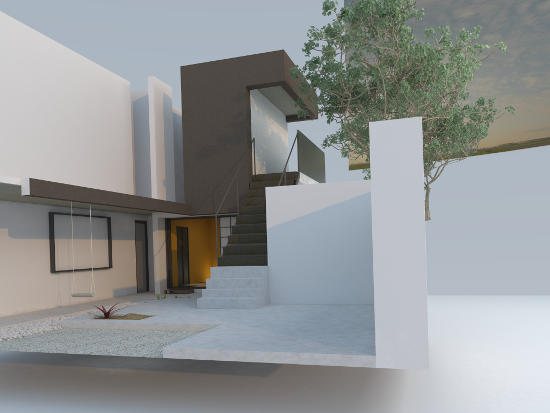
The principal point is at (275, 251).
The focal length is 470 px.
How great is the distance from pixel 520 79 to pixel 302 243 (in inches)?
604

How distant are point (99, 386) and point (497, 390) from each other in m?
5.18

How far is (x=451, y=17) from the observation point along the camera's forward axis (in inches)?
812

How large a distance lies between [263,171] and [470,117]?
7764 millimetres

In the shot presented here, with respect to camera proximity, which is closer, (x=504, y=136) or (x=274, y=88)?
(x=274, y=88)

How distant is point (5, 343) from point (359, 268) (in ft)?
18.7

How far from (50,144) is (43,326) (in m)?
4.49

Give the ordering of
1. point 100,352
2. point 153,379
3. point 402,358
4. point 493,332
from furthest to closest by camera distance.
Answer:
1. point 493,332
2. point 153,379
3. point 100,352
4. point 402,358

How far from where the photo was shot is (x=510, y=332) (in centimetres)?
945

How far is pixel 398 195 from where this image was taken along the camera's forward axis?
14.7 ft

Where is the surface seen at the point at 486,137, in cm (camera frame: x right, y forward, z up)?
(888, 1993, 476)

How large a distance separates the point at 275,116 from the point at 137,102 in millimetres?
3992

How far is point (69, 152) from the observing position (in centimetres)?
1070

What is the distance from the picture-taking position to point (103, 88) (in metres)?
11.9

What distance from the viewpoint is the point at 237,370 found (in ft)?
23.5

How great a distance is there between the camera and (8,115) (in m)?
9.16

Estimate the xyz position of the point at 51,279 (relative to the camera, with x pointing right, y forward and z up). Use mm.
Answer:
(-4750, 10094, -606)

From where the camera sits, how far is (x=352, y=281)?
28.3ft

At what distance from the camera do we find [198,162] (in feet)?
39.0

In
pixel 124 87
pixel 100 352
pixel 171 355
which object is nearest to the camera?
pixel 171 355

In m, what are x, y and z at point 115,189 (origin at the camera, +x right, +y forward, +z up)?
(-4.12, 12.27, 1.60)

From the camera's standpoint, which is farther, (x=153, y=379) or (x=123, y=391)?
(x=153, y=379)

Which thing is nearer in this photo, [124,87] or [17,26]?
[17,26]
